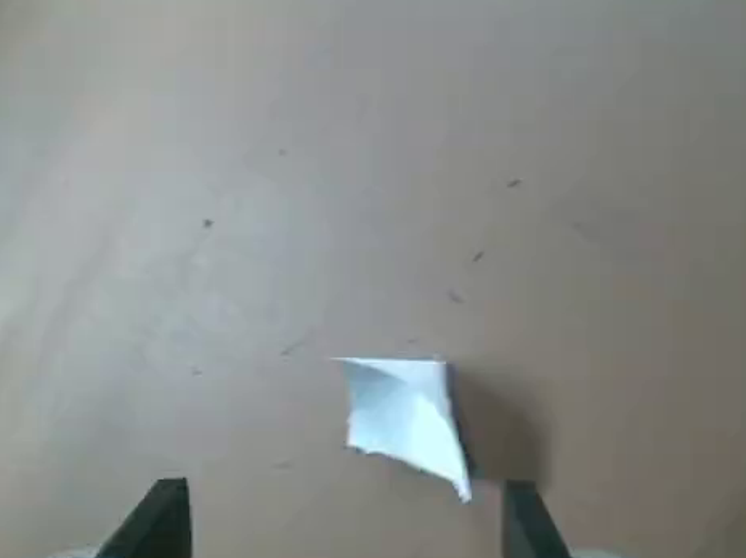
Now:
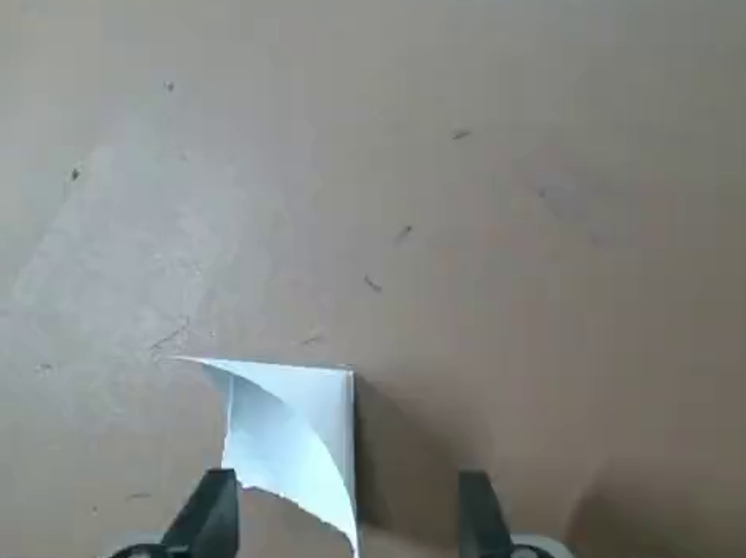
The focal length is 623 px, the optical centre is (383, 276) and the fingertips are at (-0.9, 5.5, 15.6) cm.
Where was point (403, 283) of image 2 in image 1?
[478, 295]
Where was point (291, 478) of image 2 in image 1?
[405, 443]
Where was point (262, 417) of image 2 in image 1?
[380, 398]
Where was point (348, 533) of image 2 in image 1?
[455, 478]
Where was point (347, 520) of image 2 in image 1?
[454, 469]
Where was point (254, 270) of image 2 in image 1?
[360, 290]
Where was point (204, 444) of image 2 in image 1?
[332, 422]
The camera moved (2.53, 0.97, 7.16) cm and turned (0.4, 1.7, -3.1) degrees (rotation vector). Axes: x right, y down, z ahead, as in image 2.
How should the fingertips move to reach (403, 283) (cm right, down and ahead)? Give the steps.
Same point in image 1: (478, 295)
Lens distortion: small
With the camera's turn undone = (478, 295) rotated by (-0.4, -1.7, 3.1) degrees = (458, 304)
Shift in x = 458 - 403 = 55 px
Pixels from centre = 458 - 383 = 75 px
Depth = (focal length · move right - pixels from centre · move ahead) / shift = (623 · 2.53 - 75 · 7.16) / 55 = (1576.19 - 537) / 55 = 1039.19 / 55 = 18.9 cm
Right of the camera = (x - centre x) · depth / focal length = (403 - 383) · 18.9 / 623 = 0.6 cm
Down from the camera = (y - centre y) · depth / focal length = (283 - 276) · 18.9 / 623 = 0.2 cm
Offset = (right, down, depth) - fingertips = (0.6, 0.2, 18.9) - (-0.9, 5.5, 15.6) = (1.5, -5.3, 3.3) cm
Between the fingers? no
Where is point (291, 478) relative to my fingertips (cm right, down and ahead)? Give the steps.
Same point in image 1: (405, 443)
Lens distortion: small
With the camera's turn undone = (405, 443) rotated by (-0.4, -1.7, 3.1) degrees = (377, 448)
Shift in x = 377 - 291 = 86 px
Pixels from centre = 377 - 383 = -6 px
Depth = (focal length · move right - pixels from centre · move ahead) / shift = (623 · 2.53 - (-6) · 7.16) / 86 = (1576.19 - (-42.96)) / 86 = 1619.15 / 86 = 18.8 cm
Right of the camera = (x - centre x) · depth / focal length = (291 - 383) · 18.8 / 623 = -2.8 cm
Down from the camera = (y - centre y) · depth / focal length = (478 - 276) · 18.8 / 623 = 6.1 cm
Offset = (right, down, depth) - fingertips = (-2.8, 6.1, 18.8) - (-0.9, 5.5, 15.6) = (-1.9, 0.6, 3.2) cm
Between the fingers? no
